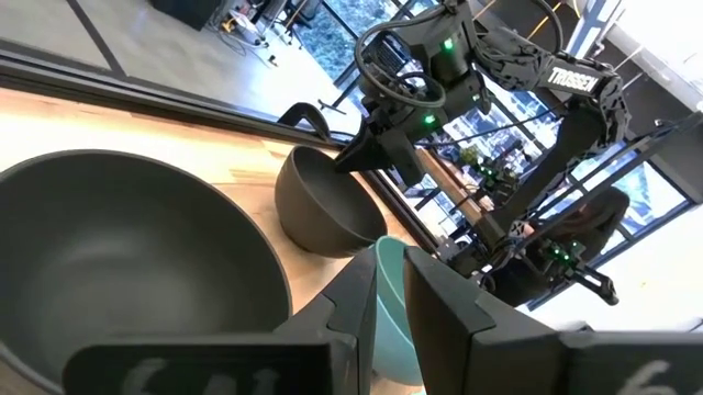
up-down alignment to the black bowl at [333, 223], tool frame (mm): down by 91
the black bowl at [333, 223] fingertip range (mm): 257
